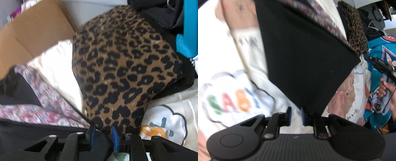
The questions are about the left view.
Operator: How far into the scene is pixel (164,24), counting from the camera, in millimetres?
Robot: 289
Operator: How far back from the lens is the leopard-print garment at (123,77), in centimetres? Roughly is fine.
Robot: 21
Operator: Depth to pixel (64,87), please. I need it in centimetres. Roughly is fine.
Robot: 32
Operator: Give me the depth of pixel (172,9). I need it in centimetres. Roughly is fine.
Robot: 29
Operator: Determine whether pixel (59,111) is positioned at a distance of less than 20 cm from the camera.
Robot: no
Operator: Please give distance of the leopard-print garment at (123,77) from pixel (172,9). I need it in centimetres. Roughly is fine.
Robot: 28
